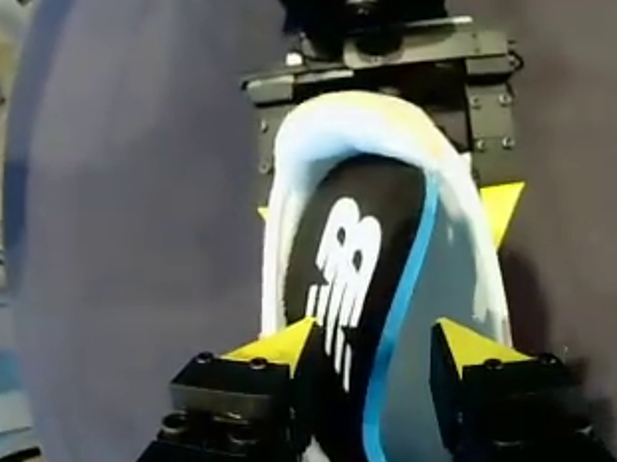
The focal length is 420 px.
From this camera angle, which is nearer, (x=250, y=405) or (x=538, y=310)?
(x=250, y=405)

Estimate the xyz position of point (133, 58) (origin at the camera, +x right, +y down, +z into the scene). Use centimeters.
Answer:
(-15.3, -13.7, 31.0)

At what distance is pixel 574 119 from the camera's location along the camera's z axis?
0.189m

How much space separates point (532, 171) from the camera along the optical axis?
197mm

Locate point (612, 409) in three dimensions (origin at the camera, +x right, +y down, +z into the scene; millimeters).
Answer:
(159, 108, 171)

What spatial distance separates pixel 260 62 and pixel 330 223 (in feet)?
0.569

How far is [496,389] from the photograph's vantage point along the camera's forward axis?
0.080 m

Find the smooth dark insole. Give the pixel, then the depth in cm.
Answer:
(379, 244), 11.7 cm

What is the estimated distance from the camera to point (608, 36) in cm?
18.1

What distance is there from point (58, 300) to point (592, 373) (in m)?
0.396

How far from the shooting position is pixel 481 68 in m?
0.161

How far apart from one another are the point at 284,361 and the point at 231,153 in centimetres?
18.9

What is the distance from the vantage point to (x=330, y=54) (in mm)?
183

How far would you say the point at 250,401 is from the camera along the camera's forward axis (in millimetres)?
83

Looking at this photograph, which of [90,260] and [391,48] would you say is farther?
[90,260]

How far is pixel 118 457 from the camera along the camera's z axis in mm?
289

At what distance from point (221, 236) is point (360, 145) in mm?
158

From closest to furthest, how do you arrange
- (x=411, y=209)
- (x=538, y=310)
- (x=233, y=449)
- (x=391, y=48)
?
(x=233, y=449) < (x=411, y=209) < (x=391, y=48) < (x=538, y=310)
